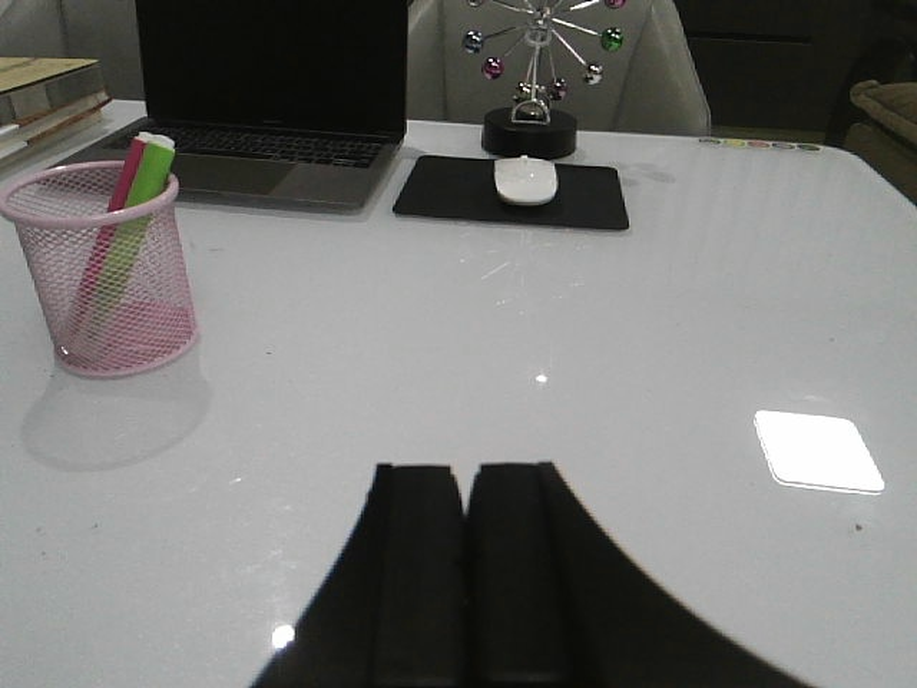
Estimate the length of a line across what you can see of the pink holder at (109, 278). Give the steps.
True size ~ 12.9 cm
Opposite edges: (85, 164), (112, 376)
Size in the image = sqrt((112 - 85)**2 + (376 - 164)**2) = 214 px
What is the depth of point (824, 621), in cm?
28.5
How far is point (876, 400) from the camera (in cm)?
41.1
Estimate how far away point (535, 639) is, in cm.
8.0
